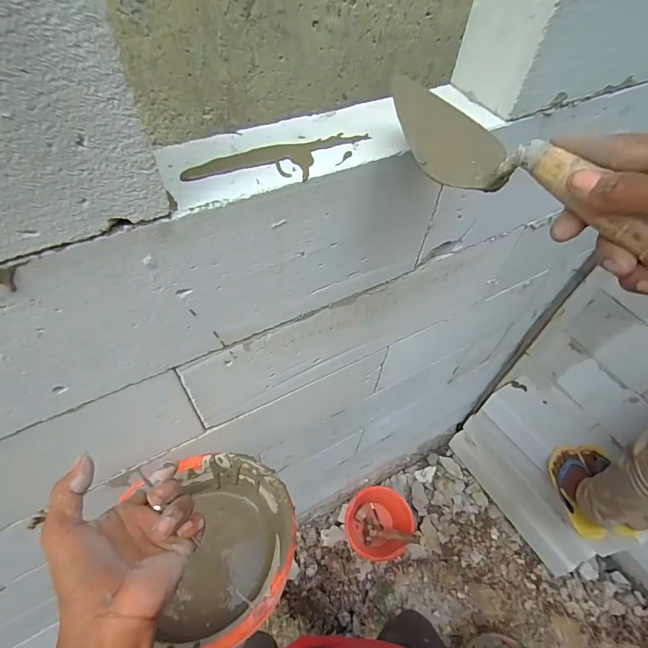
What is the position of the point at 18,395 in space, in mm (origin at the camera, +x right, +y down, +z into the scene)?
(-290, 69, 376)

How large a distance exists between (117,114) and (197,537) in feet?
1.153

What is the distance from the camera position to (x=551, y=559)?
139.9cm

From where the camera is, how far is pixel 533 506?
1469 mm

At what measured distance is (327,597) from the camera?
1.376 metres

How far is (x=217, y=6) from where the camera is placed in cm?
48.6

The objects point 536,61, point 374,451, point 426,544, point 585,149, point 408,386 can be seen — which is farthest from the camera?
point 426,544

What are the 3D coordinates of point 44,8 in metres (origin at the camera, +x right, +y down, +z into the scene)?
(-0.139, -0.156, 0.209)

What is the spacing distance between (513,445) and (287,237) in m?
1.488

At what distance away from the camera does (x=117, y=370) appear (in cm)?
42.0

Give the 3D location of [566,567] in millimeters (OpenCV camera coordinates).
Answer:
(884, 890, 1364)

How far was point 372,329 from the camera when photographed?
2.119 ft

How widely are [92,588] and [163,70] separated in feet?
1.798

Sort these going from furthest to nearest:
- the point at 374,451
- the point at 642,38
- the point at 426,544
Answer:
the point at 426,544, the point at 374,451, the point at 642,38

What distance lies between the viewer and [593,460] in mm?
1262

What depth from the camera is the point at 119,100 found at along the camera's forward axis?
0.252 metres

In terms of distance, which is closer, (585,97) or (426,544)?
(585,97)

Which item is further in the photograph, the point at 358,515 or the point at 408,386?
the point at 358,515

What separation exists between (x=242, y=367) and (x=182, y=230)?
24.4 cm

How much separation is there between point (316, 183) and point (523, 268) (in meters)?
0.587

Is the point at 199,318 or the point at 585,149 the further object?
the point at 199,318

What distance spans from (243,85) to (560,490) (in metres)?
1.379

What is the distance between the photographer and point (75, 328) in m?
0.355
